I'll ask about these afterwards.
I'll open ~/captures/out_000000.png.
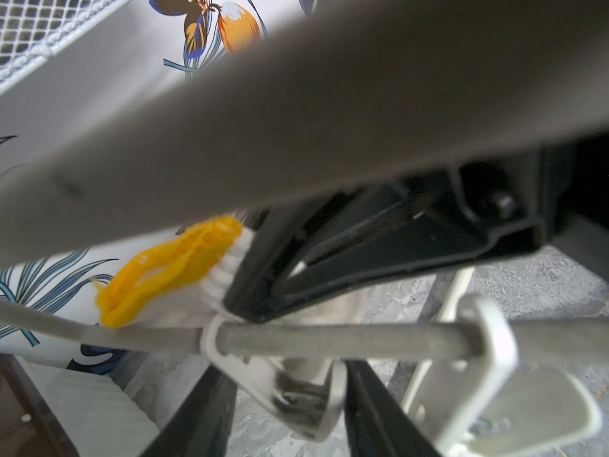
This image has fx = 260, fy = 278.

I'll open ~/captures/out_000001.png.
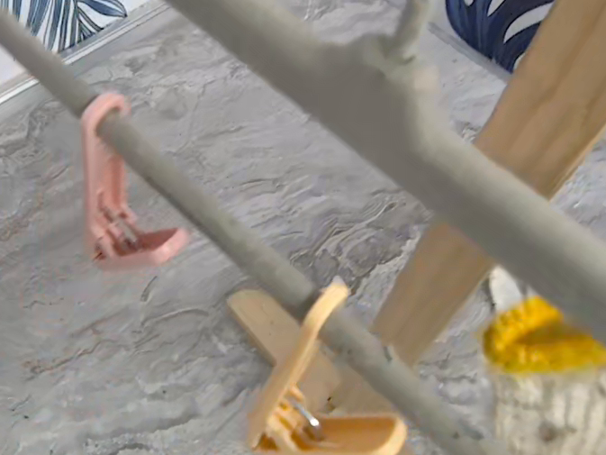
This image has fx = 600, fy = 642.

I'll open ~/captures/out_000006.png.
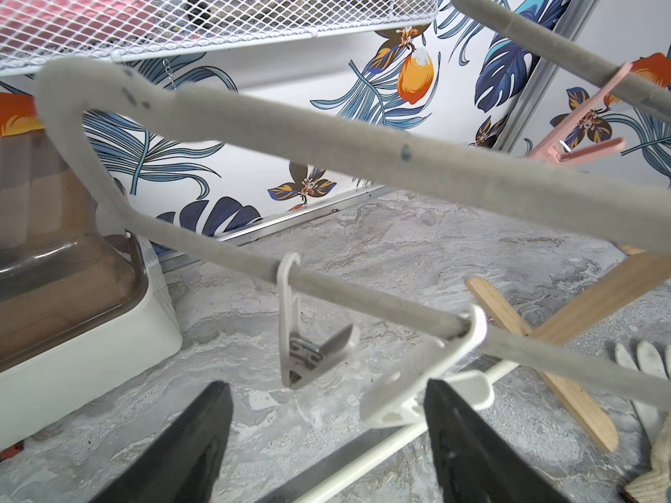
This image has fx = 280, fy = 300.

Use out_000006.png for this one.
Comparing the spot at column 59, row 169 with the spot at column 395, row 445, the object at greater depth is the spot at column 395, row 445.
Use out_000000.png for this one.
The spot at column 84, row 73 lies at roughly 237 mm from the camera.
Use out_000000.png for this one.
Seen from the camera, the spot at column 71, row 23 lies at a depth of 114 mm.
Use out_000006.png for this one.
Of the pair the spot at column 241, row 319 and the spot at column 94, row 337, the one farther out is the spot at column 241, row 319.
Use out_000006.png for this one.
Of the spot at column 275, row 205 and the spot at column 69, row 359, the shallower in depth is the spot at column 69, row 359.
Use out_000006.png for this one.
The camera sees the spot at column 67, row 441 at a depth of 301 mm.
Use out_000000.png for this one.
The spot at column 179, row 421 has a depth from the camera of 62 mm.
